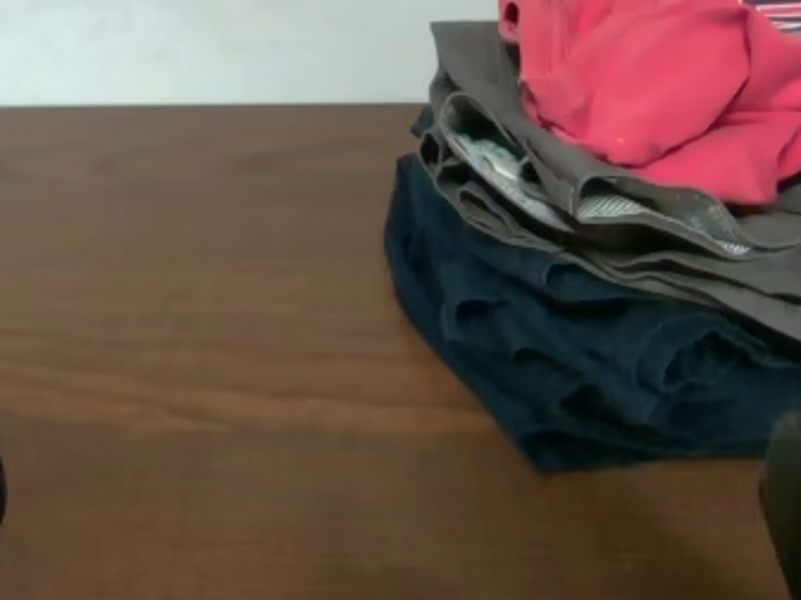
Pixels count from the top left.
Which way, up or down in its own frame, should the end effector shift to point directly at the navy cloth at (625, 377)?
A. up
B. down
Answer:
B.
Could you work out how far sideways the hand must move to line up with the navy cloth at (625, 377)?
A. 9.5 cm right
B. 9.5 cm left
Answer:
A.
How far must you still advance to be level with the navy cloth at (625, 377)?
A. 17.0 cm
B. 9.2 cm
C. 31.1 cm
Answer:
A.
